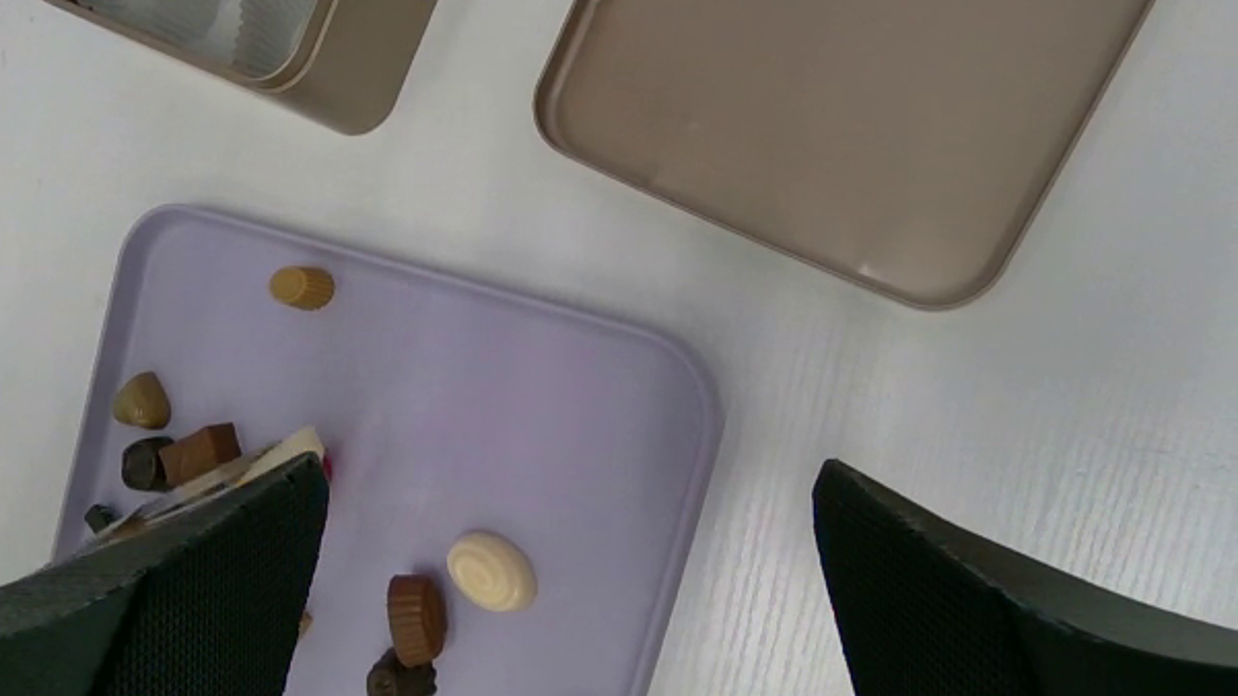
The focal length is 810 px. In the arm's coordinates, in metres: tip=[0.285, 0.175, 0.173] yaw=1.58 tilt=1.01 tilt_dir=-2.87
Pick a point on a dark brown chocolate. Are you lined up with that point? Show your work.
Dark brown chocolate: at (402, 690)
Spot straight below the gripper: (737, 463)
Gap right in the image ≈ -0.133 m
Gap up in the image ≈ -0.094 m
Image right, in the arm's axes = (cos(yaw), sin(yaw)) = (cos(1.58), sin(1.58)) = (-0.009, 1.000)
Image up, in the arm's axes = (-sin(yaw), cos(yaw)) = (-1.000, -0.009)
Move = gap right × image right + gap up × image up = -0.133 × (-0.009, 1.000) + (-0.094) × (-1.000, -0.009) = (0.095, -0.132) m
Goal = tip + move = (0.285, 0.175) + (0.095, -0.132) = (0.380, 0.043) m
Distance to move = √(0.095² + (-0.132)²) = 0.163 m
Lined up (within 0.02 m)? 0.163 ≥ 0.02, so no
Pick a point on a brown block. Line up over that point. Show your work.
Brown block: at (215, 443)
Spot straight below the gripper: (737, 463)
Gap right in the image ≈ -0.235 m
Gap up in the image ≈ 0.005 m
Image right, in the arm's axes = (cos(yaw), sin(yaw)) = (cos(1.58), sin(1.58)) = (-0.009, 1.000)
Image up, in the arm's axes = (-sin(yaw), cos(yaw)) = (-1.000, -0.009)
Move = gap right × image right + gap up × image up = -0.235 × (-0.009, 1.000) + 0.005 × (-1.000, -0.009) = (-0.003, -0.235) m
Goal = tip + move = (0.285, 0.175) + (-0.003, -0.235) = (0.282, -0.060) m
Distance to move = √((-0.003)² + (-0.235)²) = 0.235 m
Lined up to begin with (within 0.02 m)? 0.235 ≥ 0.02, so no
